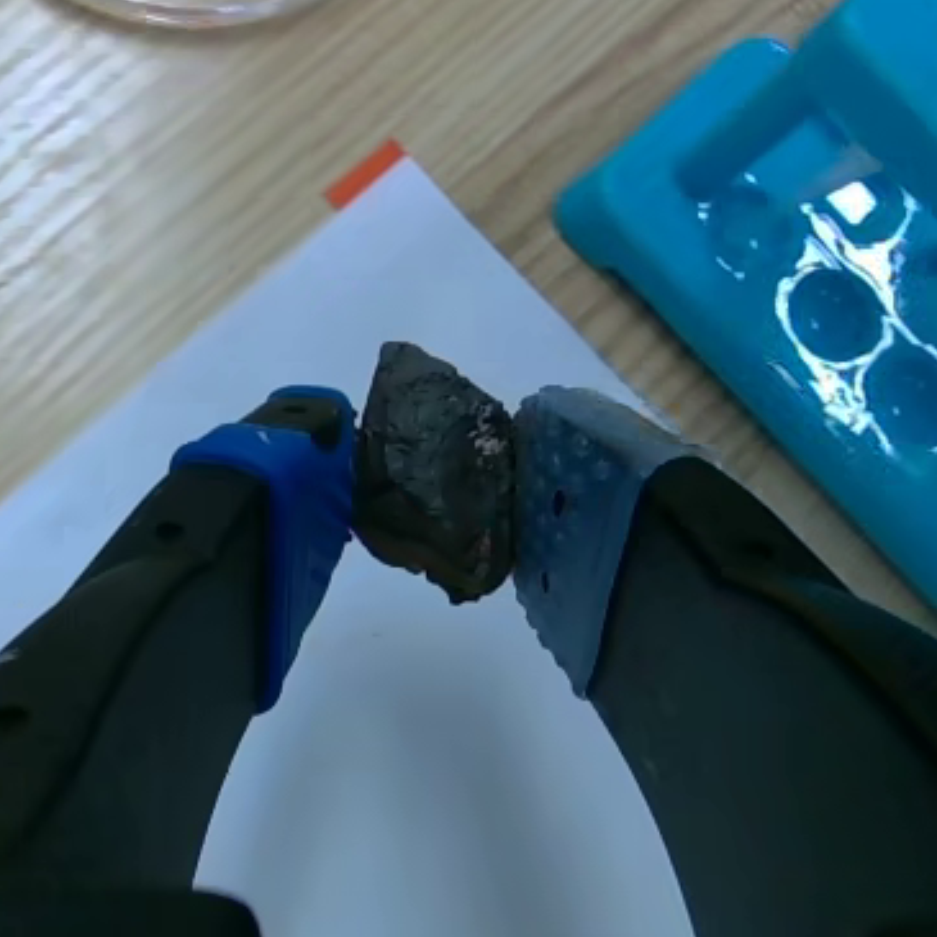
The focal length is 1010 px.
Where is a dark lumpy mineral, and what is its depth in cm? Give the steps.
Pixel: (440, 440)
Edges: (432, 580), (438, 360)
Apparent span = √((438 - 432)² + (580 - 360)²) = 220 px
Physical span ≈ 3.2 cm
Depth = focal length × physical span / apparent span = 1010 × 3.2 / 220 = 14.7 cm
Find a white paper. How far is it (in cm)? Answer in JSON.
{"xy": [432, 827], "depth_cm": 16.9}
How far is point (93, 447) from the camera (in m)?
0.17
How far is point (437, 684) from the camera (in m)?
0.17
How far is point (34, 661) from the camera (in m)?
0.08
